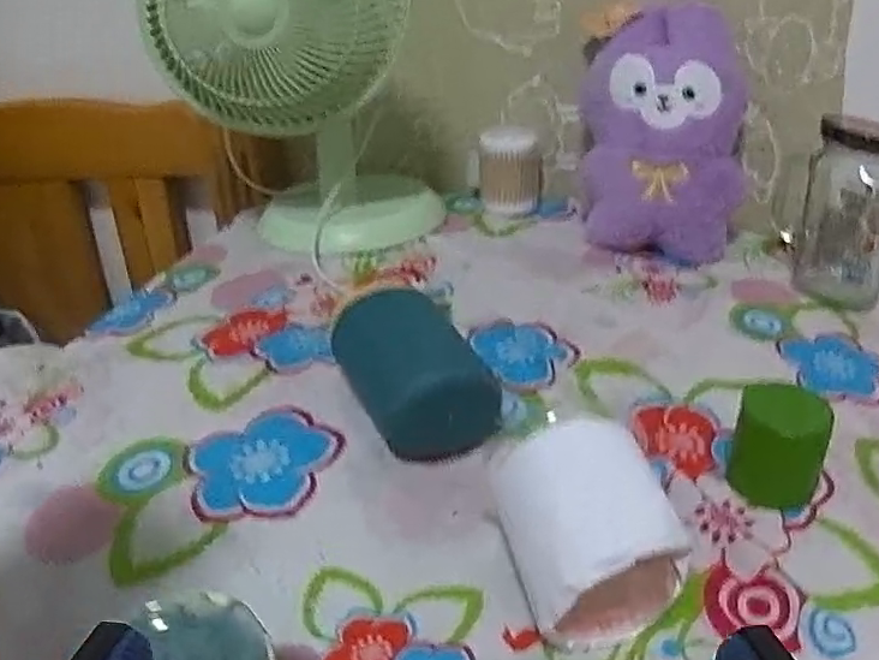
**Question:** From the viewpoint of someone looking back toward the camera, is the dark teal cylinder at (x=422, y=384) right of the purple plush toy at (x=662, y=102)?
**Answer:** yes

**Question:** After the wrist spins the camera 180 degrees about its viewing axis, where does the small pale container at (x=855, y=183) appear, left or right?
**Answer:** left

**Question:** Suppose a person claims the dark teal cylinder at (x=422, y=384) is farther from the lens than the purple plush toy at (x=662, y=102). Is that person right or wrong?
**Answer:** wrong

**Question:** For a loop over y counting up from 0 in top-left-origin pixel coordinates, which is reached first, the dark teal cylinder at (x=422, y=384) or the purple plush toy at (x=662, y=102)?
**Answer:** the purple plush toy

**Question:** For a close-range photo scan at the same distance, which of the dark teal cylinder at (x=422, y=384) or the purple plush toy at (x=662, y=102) would take more shots to cover completely?
**Answer:** the purple plush toy

**Question:** Putting the dark teal cylinder at (x=422, y=384) and the purple plush toy at (x=662, y=102) in a lunchbox without changing their sideways order in the image, on which side does the dark teal cylinder at (x=422, y=384) end up: left or right?
**Answer:** left

